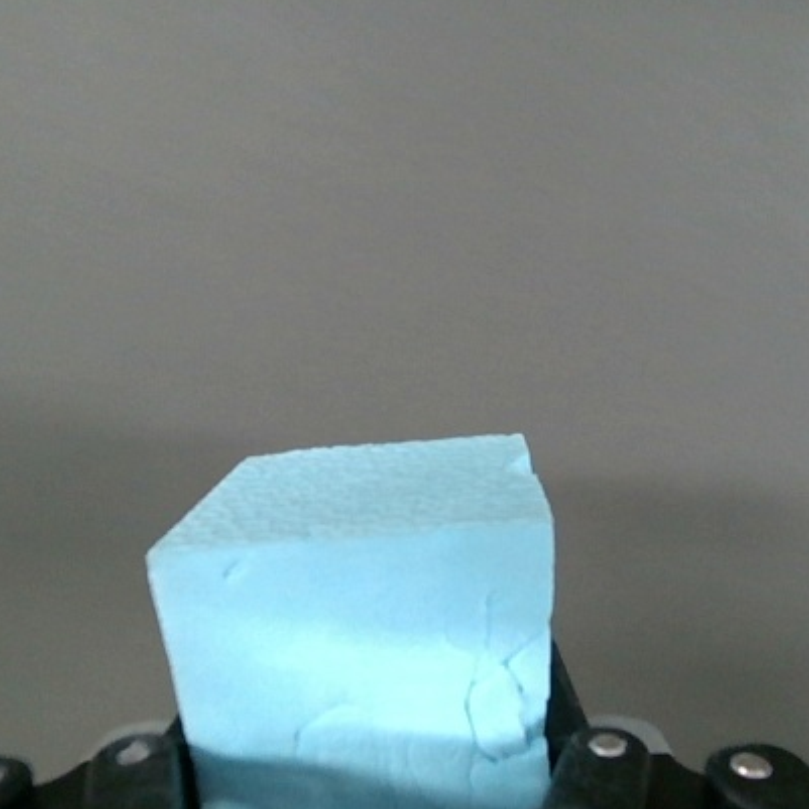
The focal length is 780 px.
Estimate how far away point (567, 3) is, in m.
0.323
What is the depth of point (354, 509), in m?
0.125
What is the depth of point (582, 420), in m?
0.359
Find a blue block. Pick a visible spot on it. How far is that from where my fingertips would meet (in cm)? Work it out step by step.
Where the fingertips would meet: at (395, 711), depth: about 16.4 cm
Blue block: at (354, 598), depth: about 11.2 cm
Forward = object depth - fingertip depth = 11.2 - 16.4 = -5.2 cm
Right of the fingertips: about -0.3 cm
Down from the fingertips: about -3.6 cm
Distance = sqrt(forward^2 + right^2 + down^2) = sqrt((-5.2)^2 + (-0.3)^2 + (-3.6)^2) = 6.3 cm
